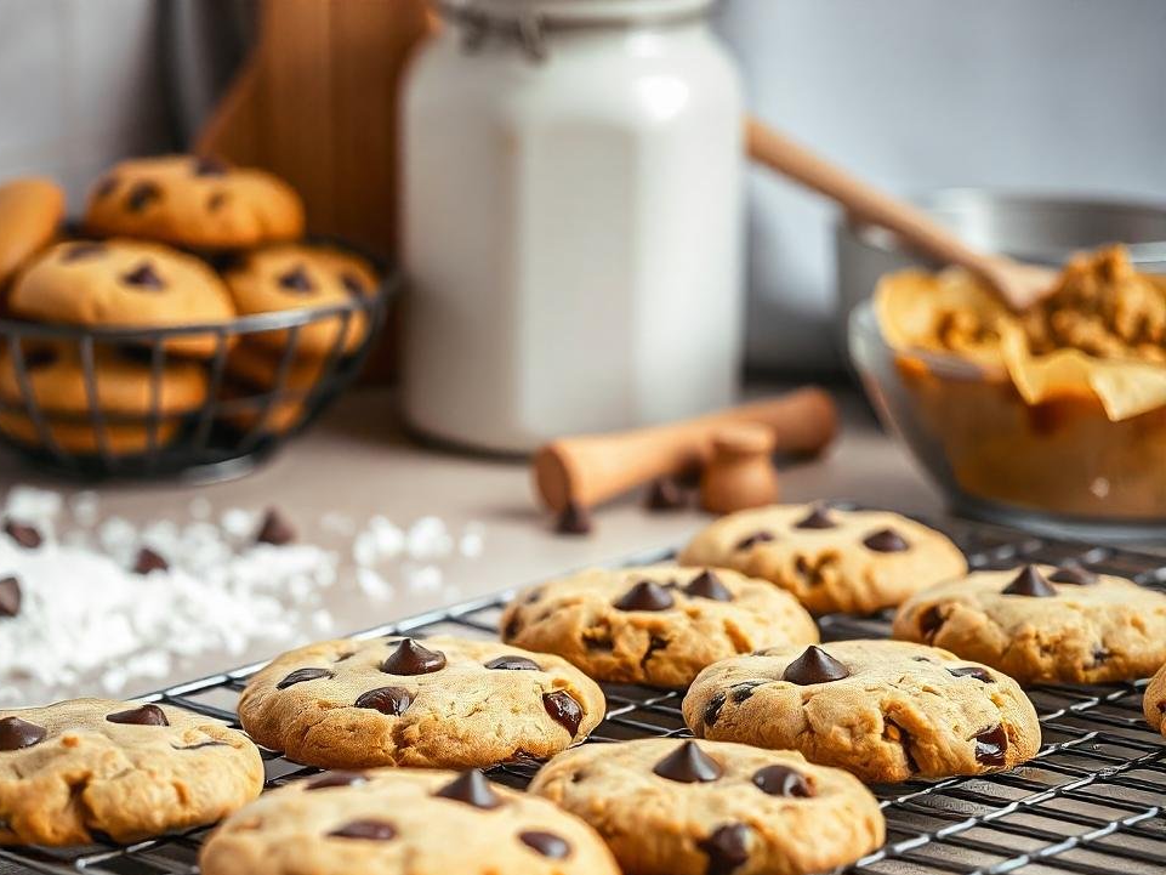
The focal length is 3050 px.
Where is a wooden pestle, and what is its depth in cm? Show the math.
Position in the image: (673, 448)
Edge pixels: (535, 479), (836, 409)
Size in pixels = sqrt((836 - 535)**2 + (479 - 409)**2) = 309 px
Actual size ~ 10.3 cm
Depth = focal length * actual size / size in pixels = 3050 * 10.3 / 309 = 101.7 cm
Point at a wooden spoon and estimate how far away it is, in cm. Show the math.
Position in the image: (897, 217)
Edge pixels: (746, 135), (1044, 294)
Size in pixels = sqrt((1044 - 746)**2 + (294 - 135)**2) = 338 px
Actual size ~ 11.6 cm
Depth = focal length * actual size / size in pixels = 3050 * 11.6 / 338 = 104.7 cm
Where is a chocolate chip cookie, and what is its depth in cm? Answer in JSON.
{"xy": [409, 864], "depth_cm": 67.7}
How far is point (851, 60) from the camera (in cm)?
112.2
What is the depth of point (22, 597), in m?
0.89
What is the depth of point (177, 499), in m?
1.02
